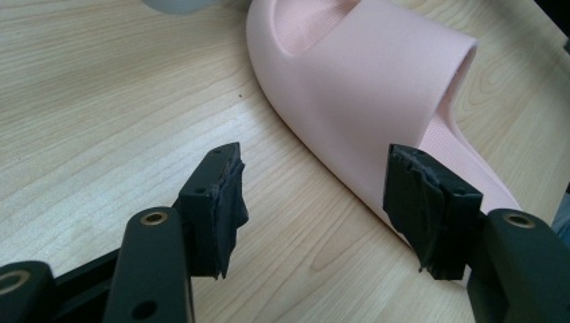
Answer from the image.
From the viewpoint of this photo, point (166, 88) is 17.5 centimetres away.
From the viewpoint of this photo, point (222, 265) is 7.5 centimetres away.
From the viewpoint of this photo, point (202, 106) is 17.8 centimetres away.
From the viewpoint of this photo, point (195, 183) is 7.5 centimetres away.
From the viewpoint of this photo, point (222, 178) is 7.9 centimetres away.
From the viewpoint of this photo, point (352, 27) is 16.7 centimetres away.
